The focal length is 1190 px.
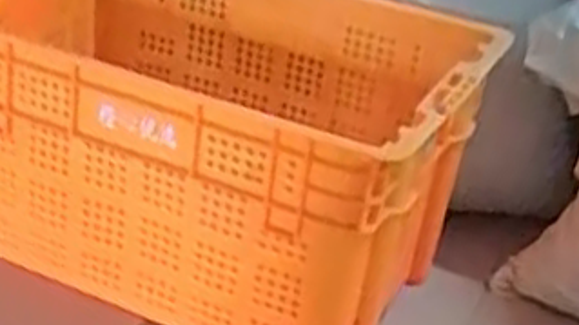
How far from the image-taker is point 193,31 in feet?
5.421

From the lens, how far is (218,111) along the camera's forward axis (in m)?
1.223

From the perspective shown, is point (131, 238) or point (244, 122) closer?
point (244, 122)

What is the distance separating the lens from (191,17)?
1.628m

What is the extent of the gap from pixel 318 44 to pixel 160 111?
397 mm

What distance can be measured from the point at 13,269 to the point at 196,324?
0.285 meters

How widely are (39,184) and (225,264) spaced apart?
24.7cm

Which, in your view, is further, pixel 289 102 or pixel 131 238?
pixel 289 102

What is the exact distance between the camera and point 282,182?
122.7 cm

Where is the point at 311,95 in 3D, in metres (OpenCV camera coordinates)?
(0.029, -0.092, 1.646)

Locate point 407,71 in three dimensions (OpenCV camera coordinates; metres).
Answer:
(0.146, -0.113, 1.521)

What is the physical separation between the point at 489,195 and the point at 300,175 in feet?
2.217

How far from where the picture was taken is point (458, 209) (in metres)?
1.882

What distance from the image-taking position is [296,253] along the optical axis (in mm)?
1279

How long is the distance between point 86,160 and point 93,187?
0.036m

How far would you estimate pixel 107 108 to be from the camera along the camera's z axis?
1.284m

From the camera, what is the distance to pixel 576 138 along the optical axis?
1640 mm

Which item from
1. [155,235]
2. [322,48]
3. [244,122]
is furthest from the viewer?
[322,48]

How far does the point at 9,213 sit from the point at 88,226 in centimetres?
11.4

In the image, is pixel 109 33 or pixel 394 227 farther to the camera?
pixel 109 33

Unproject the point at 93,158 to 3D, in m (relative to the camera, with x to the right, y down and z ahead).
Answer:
(-0.221, -0.005, 1.328)

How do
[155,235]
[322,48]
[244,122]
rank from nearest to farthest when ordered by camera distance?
[244,122]
[155,235]
[322,48]

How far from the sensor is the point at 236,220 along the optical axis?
1.294 metres
